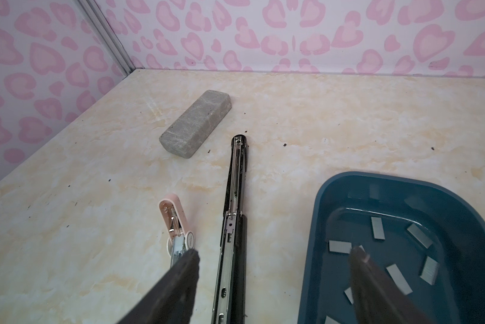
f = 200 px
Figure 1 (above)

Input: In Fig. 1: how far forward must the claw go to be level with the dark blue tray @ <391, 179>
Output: 5 inches
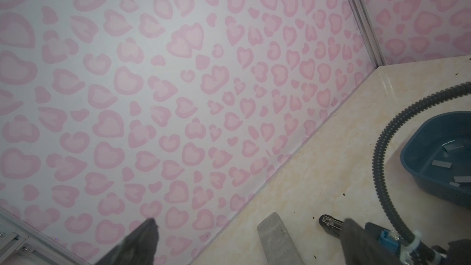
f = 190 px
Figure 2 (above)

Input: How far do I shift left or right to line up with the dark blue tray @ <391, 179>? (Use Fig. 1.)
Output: 6 inches to the right
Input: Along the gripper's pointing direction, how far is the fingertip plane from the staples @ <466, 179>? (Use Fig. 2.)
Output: 7 inches
